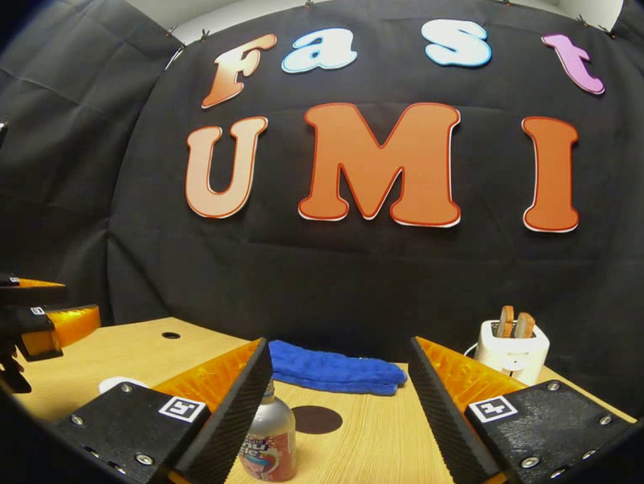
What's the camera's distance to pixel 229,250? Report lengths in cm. 64.0 cm
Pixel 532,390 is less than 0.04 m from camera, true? no
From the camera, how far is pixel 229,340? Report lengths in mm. 641 mm
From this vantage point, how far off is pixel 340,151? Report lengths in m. 0.541 m
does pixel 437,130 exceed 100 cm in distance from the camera no
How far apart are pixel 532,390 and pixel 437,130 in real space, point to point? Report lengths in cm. 54.8 cm
